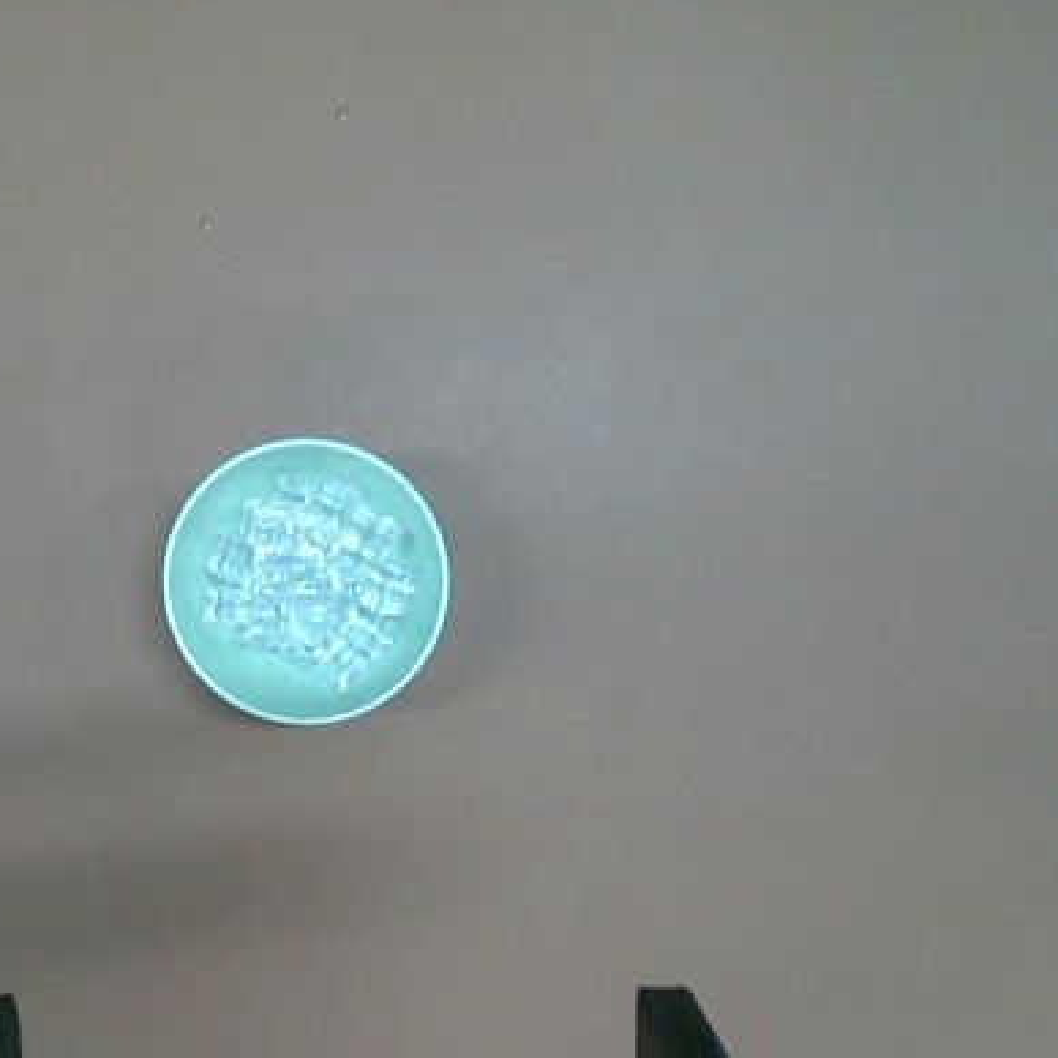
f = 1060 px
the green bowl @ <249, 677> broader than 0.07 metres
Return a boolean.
true
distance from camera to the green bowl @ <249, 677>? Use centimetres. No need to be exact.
52
